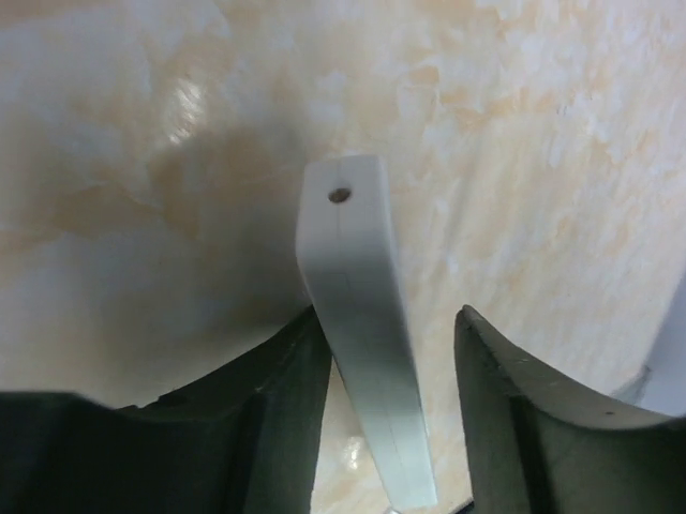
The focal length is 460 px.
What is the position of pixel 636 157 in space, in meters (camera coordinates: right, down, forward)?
(0.209, -0.071, 0.309)

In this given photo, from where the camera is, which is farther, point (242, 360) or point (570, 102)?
point (570, 102)

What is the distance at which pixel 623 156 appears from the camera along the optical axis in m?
0.290

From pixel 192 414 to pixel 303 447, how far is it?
0.050 metres

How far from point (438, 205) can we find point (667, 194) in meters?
0.352

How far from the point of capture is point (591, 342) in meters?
0.400

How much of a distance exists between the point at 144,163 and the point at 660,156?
0.391m

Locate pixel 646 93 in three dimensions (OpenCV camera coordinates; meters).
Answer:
(0.197, -0.106, 0.279)

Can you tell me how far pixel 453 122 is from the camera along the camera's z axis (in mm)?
163

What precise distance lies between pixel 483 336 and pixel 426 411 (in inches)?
5.28

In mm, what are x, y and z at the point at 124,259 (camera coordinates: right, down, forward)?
(-48, 1, 107)

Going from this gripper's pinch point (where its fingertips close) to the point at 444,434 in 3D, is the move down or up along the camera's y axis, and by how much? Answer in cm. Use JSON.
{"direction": "down", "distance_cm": 8.0}

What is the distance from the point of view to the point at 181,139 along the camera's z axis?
105 mm

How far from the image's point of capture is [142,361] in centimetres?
11.8

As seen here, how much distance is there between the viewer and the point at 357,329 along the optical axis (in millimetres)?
106

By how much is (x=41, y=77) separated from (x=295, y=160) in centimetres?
5.7

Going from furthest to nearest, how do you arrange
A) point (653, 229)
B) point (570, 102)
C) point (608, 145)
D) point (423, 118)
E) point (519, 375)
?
point (653, 229) > point (608, 145) > point (570, 102) > point (423, 118) > point (519, 375)

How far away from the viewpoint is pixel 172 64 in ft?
0.322

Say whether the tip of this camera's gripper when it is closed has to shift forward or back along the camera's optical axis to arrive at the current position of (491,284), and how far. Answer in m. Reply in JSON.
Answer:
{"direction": "forward", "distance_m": 0.080}

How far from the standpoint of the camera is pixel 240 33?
0.343ft

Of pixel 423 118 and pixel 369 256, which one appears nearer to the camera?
pixel 369 256

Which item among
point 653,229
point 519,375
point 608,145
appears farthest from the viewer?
point 653,229

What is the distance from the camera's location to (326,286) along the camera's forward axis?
9.4 cm

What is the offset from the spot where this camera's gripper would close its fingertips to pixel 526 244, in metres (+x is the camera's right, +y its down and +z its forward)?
(0.083, -0.026, 0.090)

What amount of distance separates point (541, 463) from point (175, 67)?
0.323ft

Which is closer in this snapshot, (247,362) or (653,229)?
(247,362)

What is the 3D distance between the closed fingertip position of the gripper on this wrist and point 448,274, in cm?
5.9
